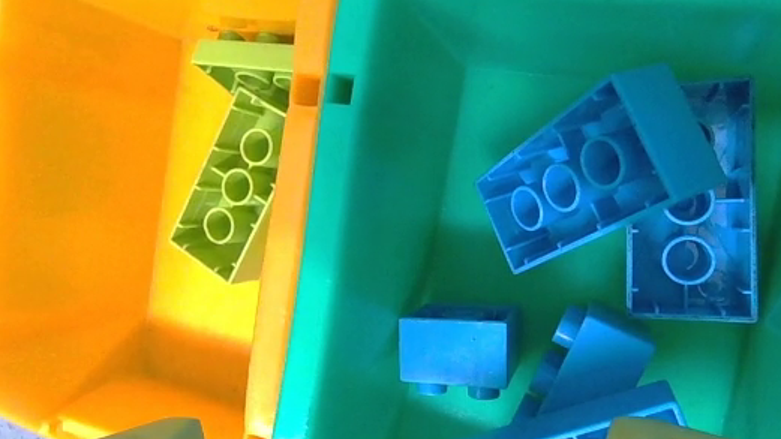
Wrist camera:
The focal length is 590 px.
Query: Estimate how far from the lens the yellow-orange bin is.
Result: 225 millimetres
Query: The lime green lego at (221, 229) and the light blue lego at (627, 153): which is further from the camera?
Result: the lime green lego
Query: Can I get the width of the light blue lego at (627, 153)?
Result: 31 millimetres
